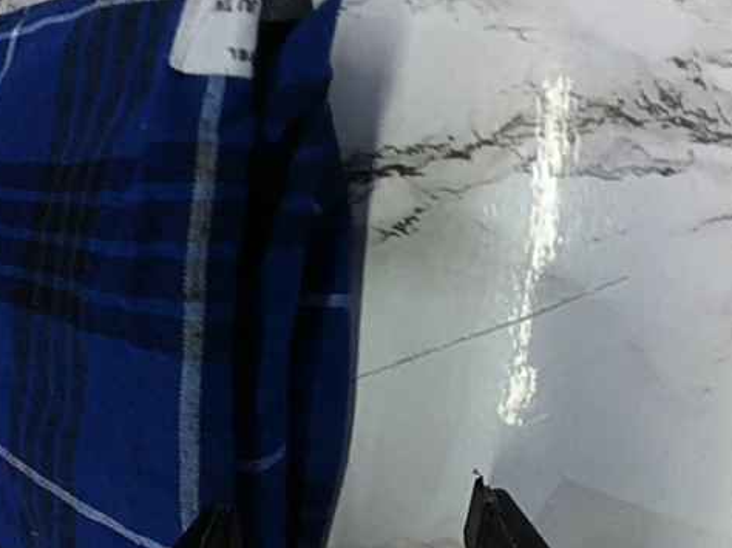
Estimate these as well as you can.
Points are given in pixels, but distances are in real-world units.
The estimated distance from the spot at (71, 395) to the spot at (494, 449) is 98 mm.
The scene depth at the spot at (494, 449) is 114 mm.
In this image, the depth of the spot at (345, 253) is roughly 121 mm.
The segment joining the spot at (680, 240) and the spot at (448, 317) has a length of 55 mm.
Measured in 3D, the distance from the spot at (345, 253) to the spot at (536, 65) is 63 mm.
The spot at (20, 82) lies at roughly 122 mm from the camera.
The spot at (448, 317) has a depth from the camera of 120 mm.
